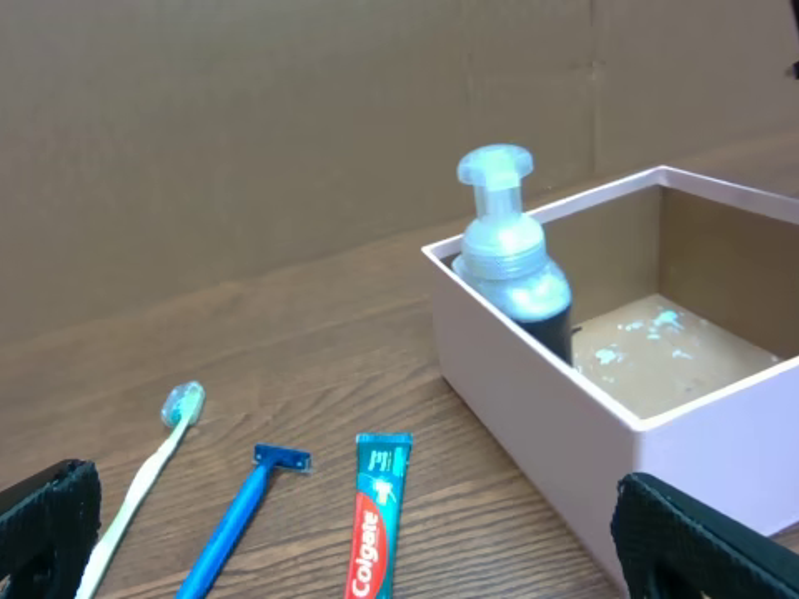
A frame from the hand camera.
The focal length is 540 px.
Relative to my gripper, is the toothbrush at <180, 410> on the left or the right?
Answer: left
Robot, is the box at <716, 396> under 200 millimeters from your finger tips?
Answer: yes
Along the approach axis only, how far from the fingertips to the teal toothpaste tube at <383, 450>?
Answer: about 187 millimeters
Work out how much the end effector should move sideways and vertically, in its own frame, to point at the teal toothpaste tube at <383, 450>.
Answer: right 18 millimeters, then down 155 millimeters
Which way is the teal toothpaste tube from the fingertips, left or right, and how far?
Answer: right 18 millimeters
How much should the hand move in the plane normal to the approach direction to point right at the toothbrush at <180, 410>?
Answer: left 132 millimeters, then down 182 millimeters
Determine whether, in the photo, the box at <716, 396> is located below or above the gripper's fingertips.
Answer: above
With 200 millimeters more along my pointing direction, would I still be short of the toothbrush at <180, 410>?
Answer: yes
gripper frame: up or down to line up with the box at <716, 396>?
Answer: down
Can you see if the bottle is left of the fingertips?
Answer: no
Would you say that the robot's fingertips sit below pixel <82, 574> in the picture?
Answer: no
